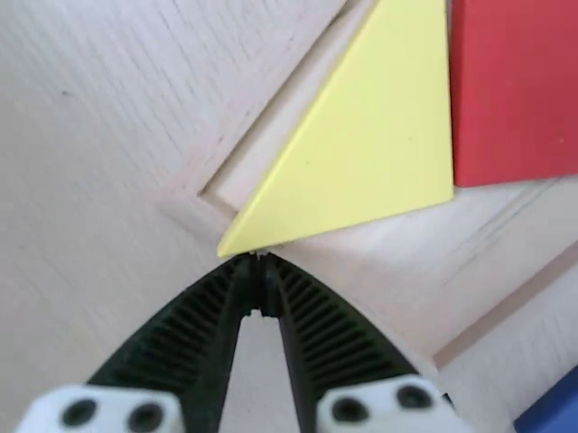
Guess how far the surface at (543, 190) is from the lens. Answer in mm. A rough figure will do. Approx. 127 mm
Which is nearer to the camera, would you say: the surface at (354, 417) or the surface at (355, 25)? The surface at (354, 417)
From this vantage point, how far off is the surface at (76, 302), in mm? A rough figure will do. Approx. 142 mm
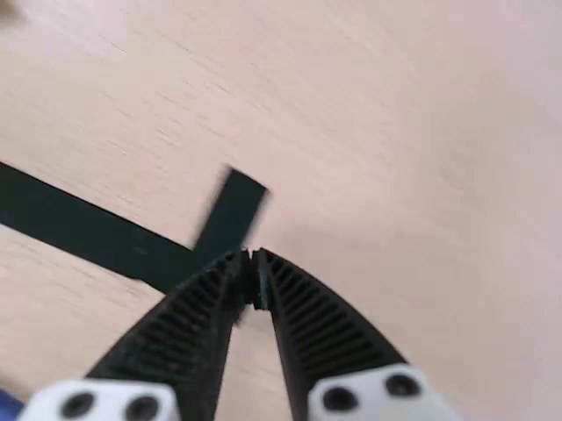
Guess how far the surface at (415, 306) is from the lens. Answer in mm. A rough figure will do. Approx. 172 mm
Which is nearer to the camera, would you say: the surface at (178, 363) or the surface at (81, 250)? The surface at (178, 363)
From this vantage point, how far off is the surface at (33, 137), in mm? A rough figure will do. Approx. 134 mm
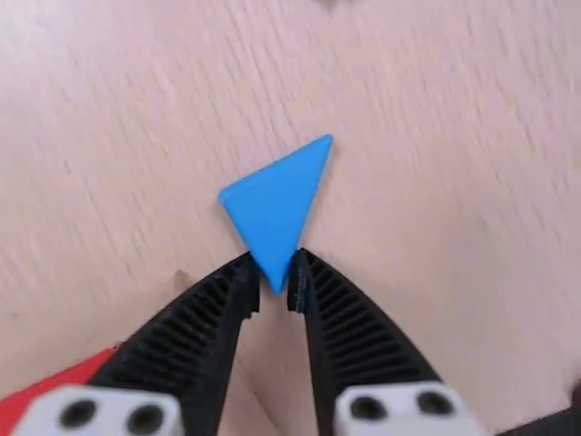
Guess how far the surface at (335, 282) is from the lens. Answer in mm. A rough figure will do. Approx. 109 mm
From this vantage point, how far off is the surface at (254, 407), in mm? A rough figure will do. Approx. 132 mm
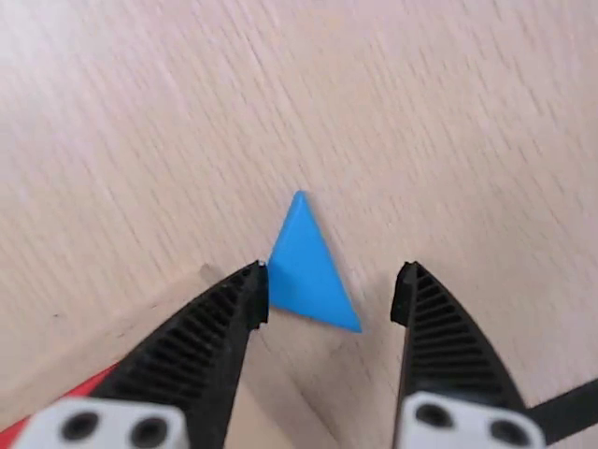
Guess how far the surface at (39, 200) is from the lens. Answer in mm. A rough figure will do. Approx. 126 mm
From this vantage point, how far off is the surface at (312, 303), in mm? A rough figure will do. Approx. 132 mm
